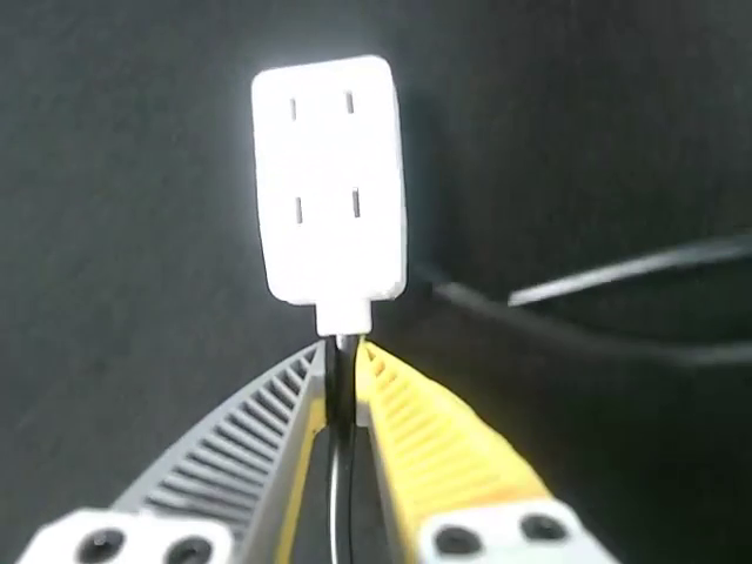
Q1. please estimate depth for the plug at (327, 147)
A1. 10.7 centimeters or so.

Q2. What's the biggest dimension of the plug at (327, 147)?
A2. It's about 5.6 centimeters long.

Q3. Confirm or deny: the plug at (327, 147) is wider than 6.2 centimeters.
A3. No

